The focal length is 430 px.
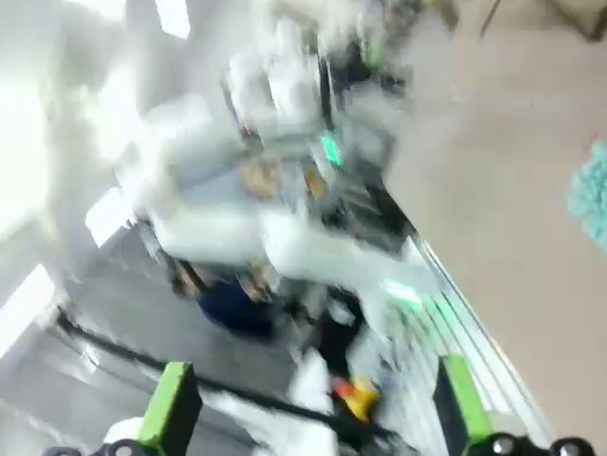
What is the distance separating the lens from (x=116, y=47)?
10.338 feet

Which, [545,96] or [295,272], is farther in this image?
[295,272]

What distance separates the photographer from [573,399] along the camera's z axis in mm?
334

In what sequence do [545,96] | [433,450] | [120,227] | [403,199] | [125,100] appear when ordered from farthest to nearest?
[120,227] → [125,100] → [403,199] → [433,450] → [545,96]

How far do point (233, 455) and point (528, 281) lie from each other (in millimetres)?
3581

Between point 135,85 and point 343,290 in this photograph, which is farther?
point 135,85

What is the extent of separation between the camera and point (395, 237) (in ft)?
8.699

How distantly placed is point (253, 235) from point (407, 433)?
1.790 ft

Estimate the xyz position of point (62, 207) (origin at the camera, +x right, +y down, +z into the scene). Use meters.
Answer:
(-2.234, -0.211, 3.530)

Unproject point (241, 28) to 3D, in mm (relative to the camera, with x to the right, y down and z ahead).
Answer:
(-923, -2957, 5823)

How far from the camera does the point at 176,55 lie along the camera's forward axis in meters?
4.670

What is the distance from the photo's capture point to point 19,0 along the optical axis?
1.762 m

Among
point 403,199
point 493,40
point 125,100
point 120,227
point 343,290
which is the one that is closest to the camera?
point 493,40

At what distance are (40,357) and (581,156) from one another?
3.978 meters

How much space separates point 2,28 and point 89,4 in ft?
2.676

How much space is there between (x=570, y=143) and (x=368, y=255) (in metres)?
0.570

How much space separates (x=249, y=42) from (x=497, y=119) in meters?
5.987

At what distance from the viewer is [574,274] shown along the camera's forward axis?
39.8 cm

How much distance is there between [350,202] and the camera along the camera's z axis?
269.3cm

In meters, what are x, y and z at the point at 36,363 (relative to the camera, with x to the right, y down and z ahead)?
(-2.334, 1.154, 3.081)

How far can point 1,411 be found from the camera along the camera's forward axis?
259.7 cm

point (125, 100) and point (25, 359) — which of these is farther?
point (125, 100)

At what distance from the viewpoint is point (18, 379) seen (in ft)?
9.452
